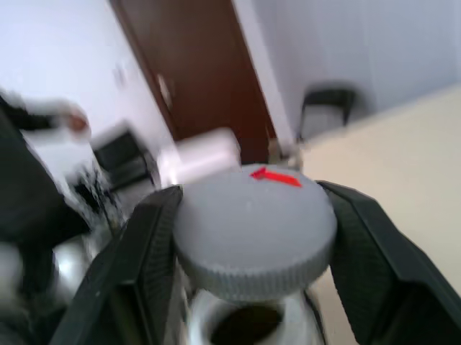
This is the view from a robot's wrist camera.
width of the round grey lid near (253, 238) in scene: 4.6 cm
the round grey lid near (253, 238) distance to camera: 7.7 cm
